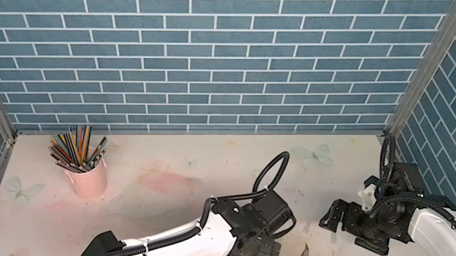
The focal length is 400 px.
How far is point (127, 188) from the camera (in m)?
1.104
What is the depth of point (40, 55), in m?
1.059
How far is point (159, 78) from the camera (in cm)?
111.4
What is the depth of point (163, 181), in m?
1.129
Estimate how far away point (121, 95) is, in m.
1.169
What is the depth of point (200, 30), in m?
1.006
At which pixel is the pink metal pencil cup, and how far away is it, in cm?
(91, 184), 102.4 cm
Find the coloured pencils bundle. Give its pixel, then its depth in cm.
(71, 148), 100.0 cm
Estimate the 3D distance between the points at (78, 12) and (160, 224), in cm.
56.4
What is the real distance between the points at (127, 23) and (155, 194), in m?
0.447
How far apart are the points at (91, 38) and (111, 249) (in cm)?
68.3
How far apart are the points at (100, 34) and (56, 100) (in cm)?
27.0
